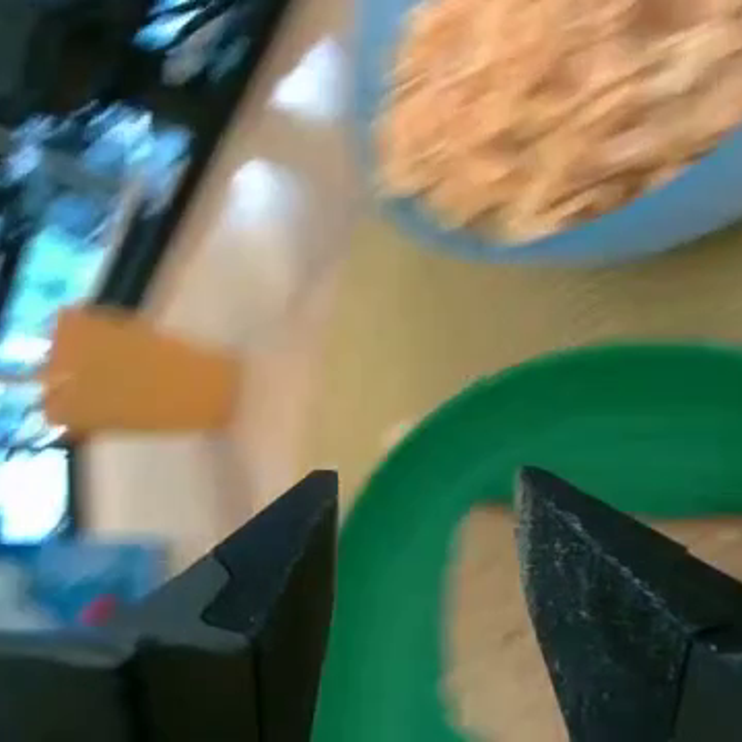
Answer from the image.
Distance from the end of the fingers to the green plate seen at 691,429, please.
~3.8in
